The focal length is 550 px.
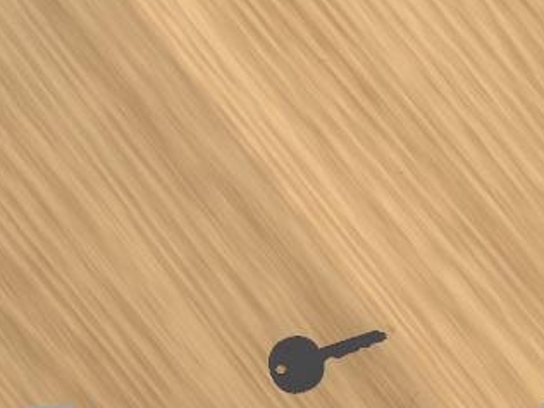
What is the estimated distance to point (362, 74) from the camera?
22.9 cm

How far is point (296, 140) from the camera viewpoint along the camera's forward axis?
0.743 feet

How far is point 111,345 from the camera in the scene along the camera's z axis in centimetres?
21.9

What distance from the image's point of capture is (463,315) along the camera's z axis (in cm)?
22.0

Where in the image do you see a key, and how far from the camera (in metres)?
(310,358), 0.215 metres

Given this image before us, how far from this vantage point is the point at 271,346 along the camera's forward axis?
219 millimetres

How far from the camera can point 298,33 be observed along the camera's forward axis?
230 millimetres

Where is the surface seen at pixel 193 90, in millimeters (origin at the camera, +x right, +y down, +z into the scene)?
(-32, -46, 228)

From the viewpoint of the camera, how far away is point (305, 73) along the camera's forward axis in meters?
0.229

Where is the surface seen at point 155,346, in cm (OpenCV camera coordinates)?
(-4.7, 5.8, 21.9)

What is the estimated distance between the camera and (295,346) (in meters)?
0.216
